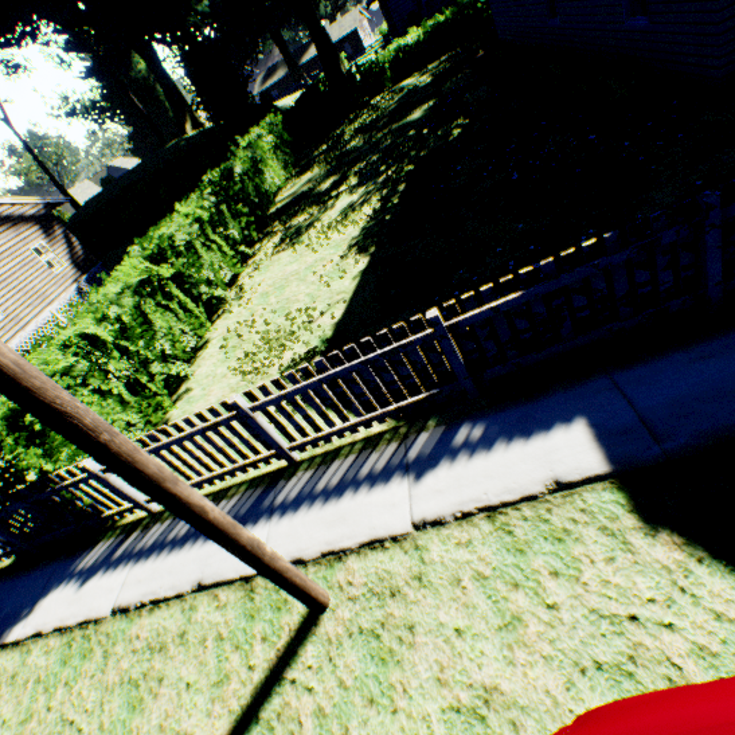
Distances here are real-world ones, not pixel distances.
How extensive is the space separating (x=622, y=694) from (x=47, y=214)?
29.6 meters

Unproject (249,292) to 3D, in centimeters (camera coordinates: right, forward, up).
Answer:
(-320, 1165, 205)

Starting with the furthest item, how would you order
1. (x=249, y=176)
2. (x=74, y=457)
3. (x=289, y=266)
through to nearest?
(x=249, y=176) > (x=289, y=266) > (x=74, y=457)

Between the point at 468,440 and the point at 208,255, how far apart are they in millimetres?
9690

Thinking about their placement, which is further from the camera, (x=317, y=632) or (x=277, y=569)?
(x=317, y=632)

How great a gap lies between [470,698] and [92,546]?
598 centimetres

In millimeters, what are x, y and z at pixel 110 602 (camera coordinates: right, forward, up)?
(-3184, 5420, -2915)

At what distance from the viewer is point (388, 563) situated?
13.0 feet

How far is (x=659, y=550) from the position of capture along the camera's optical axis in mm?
3037

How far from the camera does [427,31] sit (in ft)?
84.4

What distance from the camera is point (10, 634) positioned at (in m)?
5.94

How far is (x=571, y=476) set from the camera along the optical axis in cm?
371

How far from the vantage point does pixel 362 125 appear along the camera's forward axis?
2147cm

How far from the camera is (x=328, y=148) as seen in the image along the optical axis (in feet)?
71.5

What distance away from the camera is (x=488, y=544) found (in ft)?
12.0

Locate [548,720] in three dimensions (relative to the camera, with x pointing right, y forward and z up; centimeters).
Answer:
(113, 271, -219)

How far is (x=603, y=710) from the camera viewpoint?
2068mm

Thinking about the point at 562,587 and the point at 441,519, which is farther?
the point at 441,519

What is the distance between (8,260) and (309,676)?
24.6 m

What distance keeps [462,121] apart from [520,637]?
14.2m

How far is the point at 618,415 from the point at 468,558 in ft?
6.10

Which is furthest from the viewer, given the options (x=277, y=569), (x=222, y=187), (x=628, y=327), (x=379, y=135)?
(x=379, y=135)

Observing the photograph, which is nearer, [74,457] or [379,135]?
[74,457]
